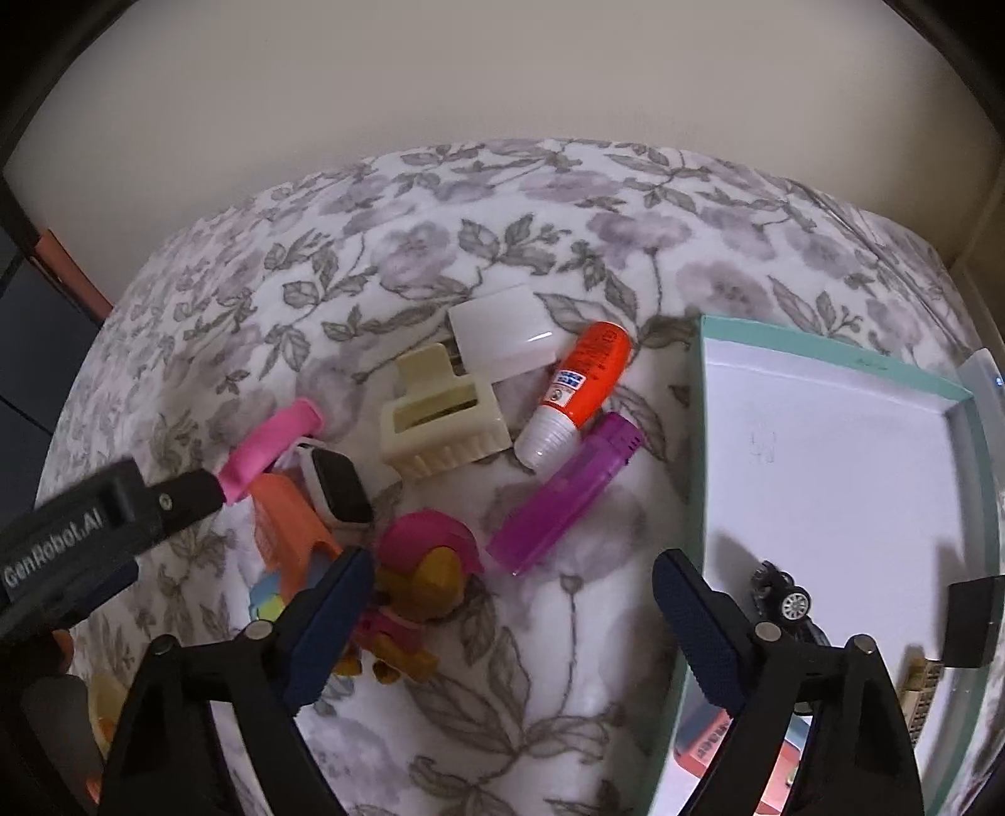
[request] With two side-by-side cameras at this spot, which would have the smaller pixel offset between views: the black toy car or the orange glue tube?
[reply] The orange glue tube
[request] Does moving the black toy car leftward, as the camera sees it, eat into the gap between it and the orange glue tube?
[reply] Yes
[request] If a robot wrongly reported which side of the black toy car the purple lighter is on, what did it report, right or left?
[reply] Right
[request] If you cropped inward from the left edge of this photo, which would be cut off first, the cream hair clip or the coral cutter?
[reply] The cream hair clip
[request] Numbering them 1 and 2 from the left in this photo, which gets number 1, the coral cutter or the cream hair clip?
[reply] The cream hair clip
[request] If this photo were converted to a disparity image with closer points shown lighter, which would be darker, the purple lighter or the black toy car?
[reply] The purple lighter
